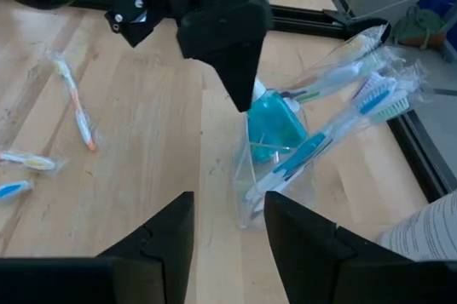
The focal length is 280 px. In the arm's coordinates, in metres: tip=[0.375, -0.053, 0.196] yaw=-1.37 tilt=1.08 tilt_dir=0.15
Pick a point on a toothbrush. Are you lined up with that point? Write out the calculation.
Toothbrush: at (12, 188)
Where the gripper would land if it went straight down: below the image
Offset right in the image ~ -0.194 m
Offset up in the image ~ 0.104 m
Image right, in the arm's axes = (cos(yaw), sin(yaw)) = (cos(-1.37), sin(-1.37)) = (0.199, -0.980)
Image up, in the arm's axes = (-sin(yaw), cos(yaw)) = (0.980, 0.199)
Move = offset right * image right + offset up * image up = -0.194 * (0.199, -0.980) + 0.104 * (0.980, 0.199) = (0.063, 0.211) m
New position = tip + move = (0.375, -0.053) + (0.063, 0.211) = (0.438, 0.158) m
Length of the move = sqrt(0.063**2 + 0.211**2) = 0.220 m
Lined up (within 0.02 m)? 0.220 >= 0.02, so no
